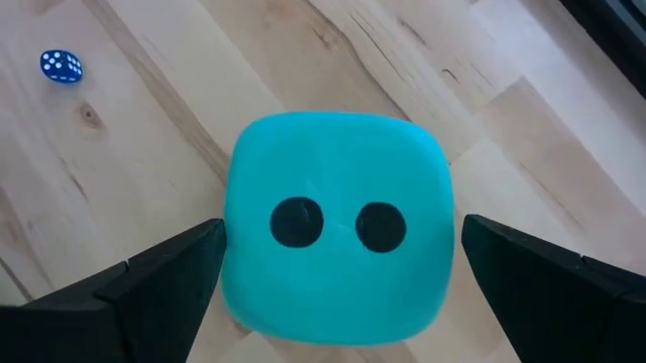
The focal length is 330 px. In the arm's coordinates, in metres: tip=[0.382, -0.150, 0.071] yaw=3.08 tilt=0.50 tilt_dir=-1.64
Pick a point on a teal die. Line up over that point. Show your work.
Teal die: at (339, 211)
Going straight down, the gripper lands at: (352, 235)
Offset right in the image ≈ -0.004 m
Offset up in the image ≈ 0.008 m
Image right, in the arm's axes = (cos(yaw), sin(yaw)) = (cos(3.08), sin(3.08)) = (-0.998, 0.062)
Image up, in the arm's axes = (-sin(yaw), cos(yaw)) = (-0.062, -0.998)
Move = offset right × image right + offset up × image up = -0.004 × (-0.998, 0.062) + 0.008 × (-0.062, -0.998) = (0.003, -0.008) m
Target = tip + move = (0.382, -0.150) + (0.003, -0.008) = (0.385, -0.158) m
Distance to move = √(0.003² + (-0.008)²) = 0.009 m
Lined up to begin with (within 0.02 m)? 0.009 < 0.02, so yes
